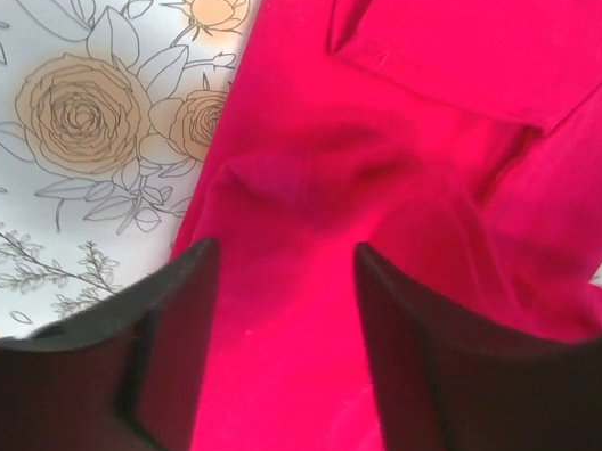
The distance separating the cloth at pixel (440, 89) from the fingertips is 8.3 cm.
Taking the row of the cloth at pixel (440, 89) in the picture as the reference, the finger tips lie below it.
